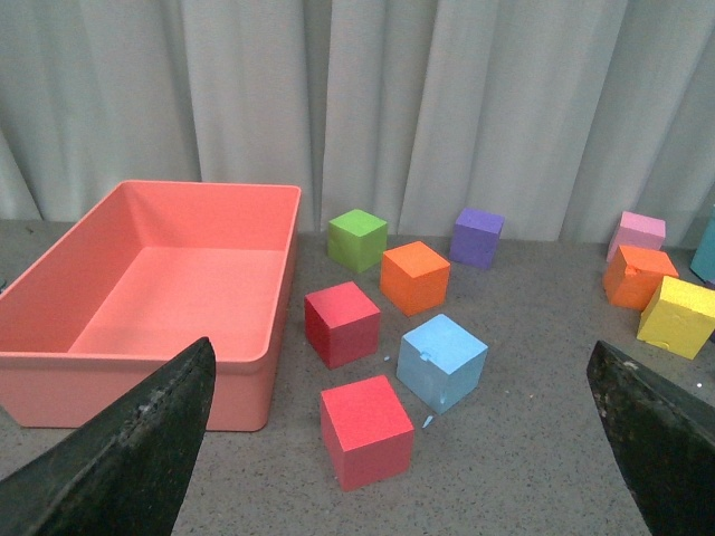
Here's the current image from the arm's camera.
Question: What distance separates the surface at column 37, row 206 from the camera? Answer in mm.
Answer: About 722 mm from the camera.

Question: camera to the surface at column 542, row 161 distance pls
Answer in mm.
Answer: About 655 mm.

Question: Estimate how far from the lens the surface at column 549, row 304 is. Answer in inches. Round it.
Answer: Around 24 in.

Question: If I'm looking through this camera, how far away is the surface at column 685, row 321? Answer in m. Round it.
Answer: It's about 0.50 m away.

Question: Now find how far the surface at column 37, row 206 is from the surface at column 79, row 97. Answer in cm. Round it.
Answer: The distance is about 21 cm.

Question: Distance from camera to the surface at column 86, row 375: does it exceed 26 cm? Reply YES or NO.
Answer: YES

